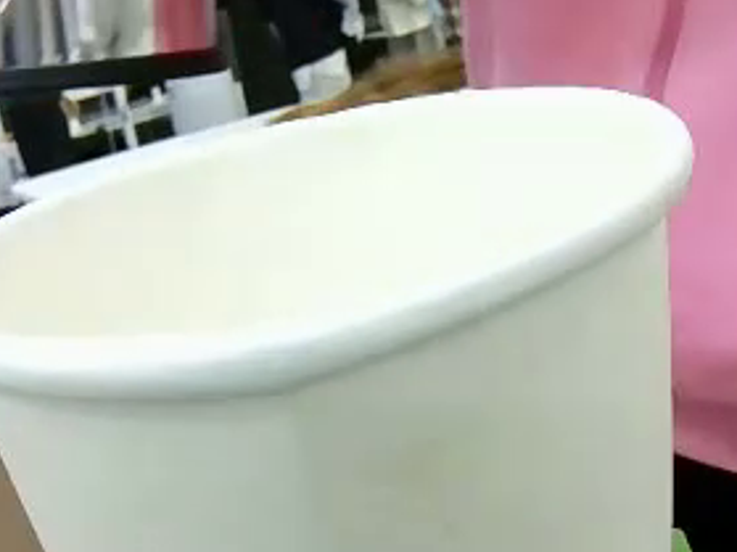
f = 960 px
Prompt: Check if the surface at (431, 468) is closer to camera than the surface at (122, 262). Yes or no?
Response: yes

Prompt: Check if the surface at (130, 236) is closer to camera than the surface at (640, 429). Yes or no?
Response: no

Prompt: Check if the surface at (379, 231) is closer to camera than the surface at (400, 447). Yes or no?
Response: no

Prompt: Please tell me the depth of the surface at (394, 207) as seen from the camera.
Response: 13.7 cm

Prompt: In the actual world, the surface at (379, 231) is how far from the surface at (400, 447)?
Response: 7.3 cm

